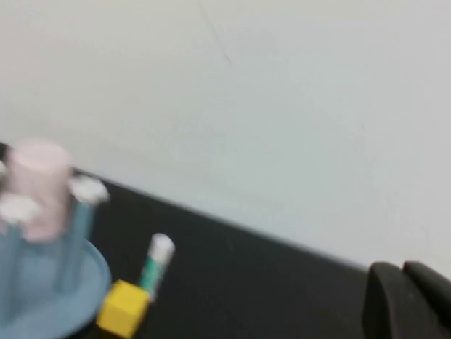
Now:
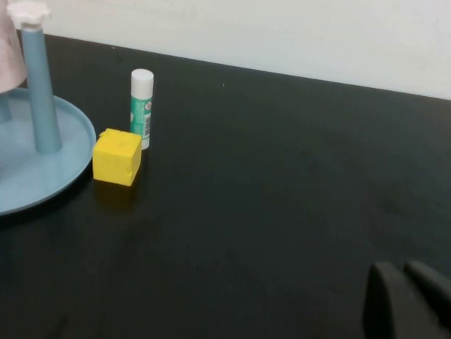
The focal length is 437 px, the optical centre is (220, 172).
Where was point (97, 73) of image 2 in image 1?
[123, 217]
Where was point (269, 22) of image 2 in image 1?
[279, 198]
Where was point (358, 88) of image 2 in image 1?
[351, 270]
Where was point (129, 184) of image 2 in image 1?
[128, 337]
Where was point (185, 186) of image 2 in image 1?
out of view
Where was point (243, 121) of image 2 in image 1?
[241, 287]
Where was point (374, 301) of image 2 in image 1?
on the gripper
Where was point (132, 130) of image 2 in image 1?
[141, 284]
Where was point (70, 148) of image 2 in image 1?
[84, 290]
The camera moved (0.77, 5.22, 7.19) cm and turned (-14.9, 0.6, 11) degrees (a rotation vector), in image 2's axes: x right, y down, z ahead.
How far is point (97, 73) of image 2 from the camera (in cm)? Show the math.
Same point in image 1: (123, 217)
Lens distortion: small
With the camera's turn undone = (123, 217) rotated by (14.9, -0.6, -11) degrees = (117, 122)
Disparity in y = 122 - 73 = 49 px
Pixels from centre = 122 - 172 = -50 px
Depth = (focal length * move down - pixels from centre * move ahead) / disparity = (437 * 5.22 - (-50) * 7.19) / 49 = (2281.14 - (-359.5)) / 49 = 2640.64 / 49 = 53.9 cm
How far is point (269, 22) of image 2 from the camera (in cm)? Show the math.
Same point in image 1: (279, 198)
Lens distortion: small
With the camera's turn undone = (279, 198) rotated by (14.9, -0.6, -11) degrees = (268, 72)
Disparity in y = 72 - 22 = 50 px
Pixels from centre = 72 - 172 = -100 px
Depth = (focal length * move down - pixels from centre * move ahead) / disparity = (437 * 5.22 - (-100) * 7.19) / 50 = (2281.14 - (-719)) / 50 = 3000.14 / 50 = 60.0 cm
